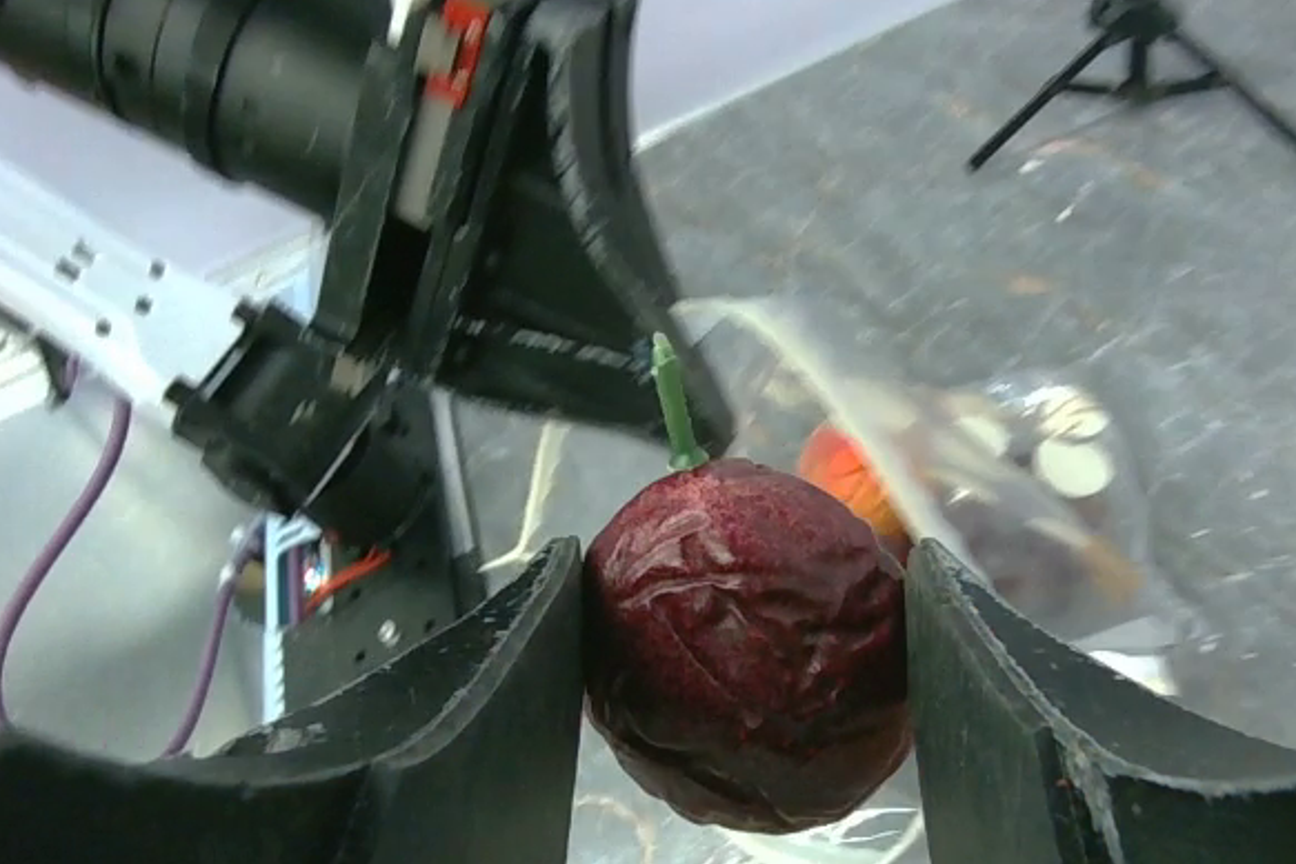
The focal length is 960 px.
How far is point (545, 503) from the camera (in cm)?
53.4
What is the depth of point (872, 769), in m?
0.137
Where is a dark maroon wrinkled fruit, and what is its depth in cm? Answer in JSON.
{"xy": [748, 656], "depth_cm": 12.8}
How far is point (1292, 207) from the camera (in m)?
0.507
